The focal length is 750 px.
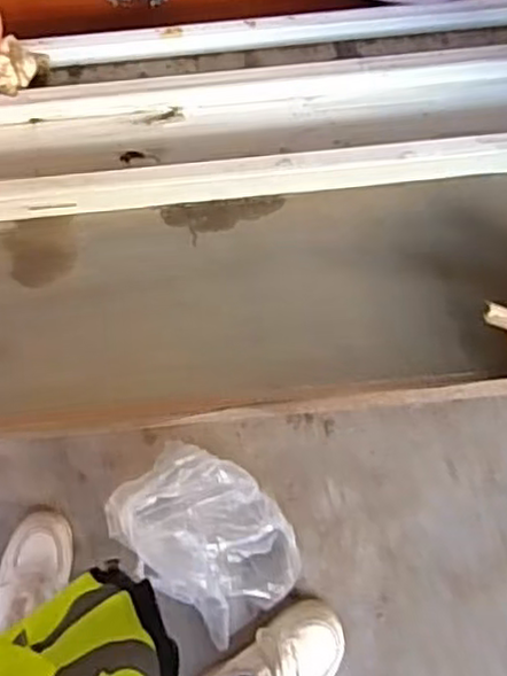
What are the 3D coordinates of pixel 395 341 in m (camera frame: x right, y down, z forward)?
(0.068, -0.002, 0.405)

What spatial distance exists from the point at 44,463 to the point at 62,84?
3.184 ft

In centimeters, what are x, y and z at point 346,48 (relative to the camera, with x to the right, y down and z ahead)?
(5.2, -15.6, 39.7)

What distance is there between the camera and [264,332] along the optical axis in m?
0.40

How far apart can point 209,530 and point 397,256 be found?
825 mm

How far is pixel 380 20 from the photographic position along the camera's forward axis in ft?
1.26

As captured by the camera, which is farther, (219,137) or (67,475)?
(67,475)

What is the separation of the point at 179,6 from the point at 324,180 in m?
0.13

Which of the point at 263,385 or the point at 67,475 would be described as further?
the point at 67,475

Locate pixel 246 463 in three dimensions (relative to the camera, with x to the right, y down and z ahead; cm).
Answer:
(-2.0, 18.4, 127.2)

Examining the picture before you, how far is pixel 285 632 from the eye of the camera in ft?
3.94

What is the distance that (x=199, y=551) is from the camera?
45.06 inches

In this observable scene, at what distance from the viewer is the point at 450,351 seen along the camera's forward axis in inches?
15.94

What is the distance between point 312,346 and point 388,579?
947 millimetres

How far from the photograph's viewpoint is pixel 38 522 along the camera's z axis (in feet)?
3.87

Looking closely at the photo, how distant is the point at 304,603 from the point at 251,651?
0.351 ft

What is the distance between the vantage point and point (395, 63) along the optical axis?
1.247 feet

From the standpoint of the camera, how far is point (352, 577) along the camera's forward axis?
126.7 centimetres

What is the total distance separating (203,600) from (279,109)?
0.91 meters

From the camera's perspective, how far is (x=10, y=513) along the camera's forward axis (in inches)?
48.29
